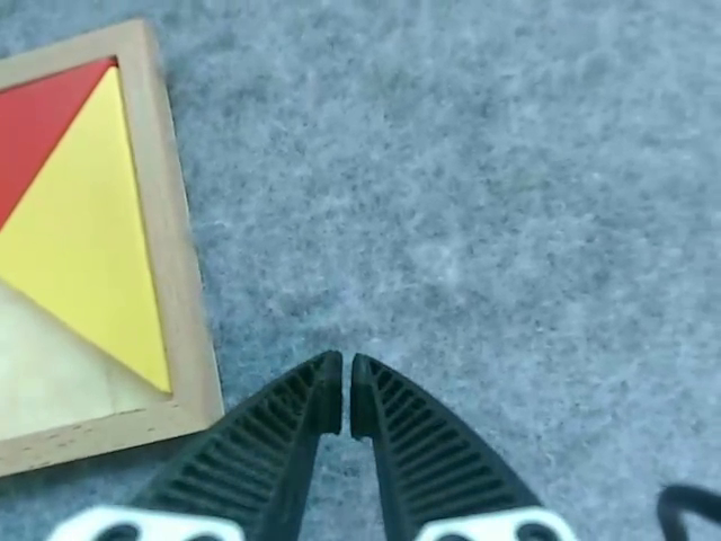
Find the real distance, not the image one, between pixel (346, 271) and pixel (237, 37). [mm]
Pixel (346, 271) and pixel (237, 37) sit about 81 mm from each other.
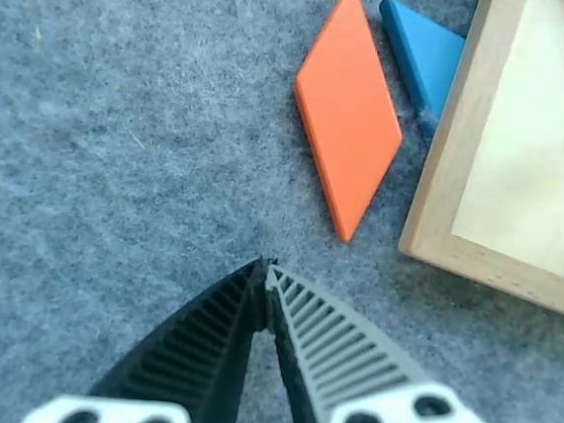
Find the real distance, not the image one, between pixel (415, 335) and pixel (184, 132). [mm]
Pixel (415, 335) and pixel (184, 132) sit about 91 mm from each other.
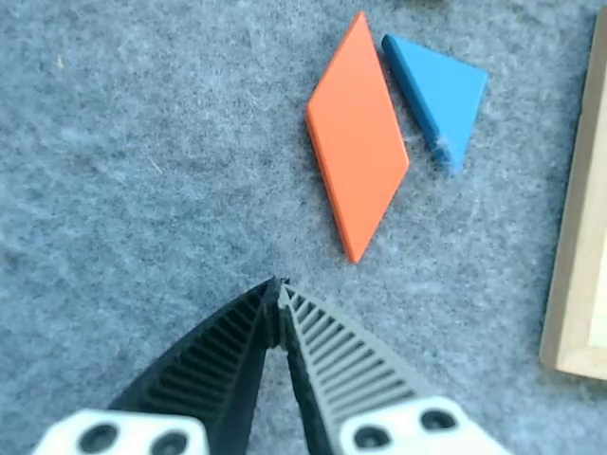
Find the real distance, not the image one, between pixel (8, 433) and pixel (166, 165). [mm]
Pixel (8, 433) and pixel (166, 165) sit about 90 mm from each other.
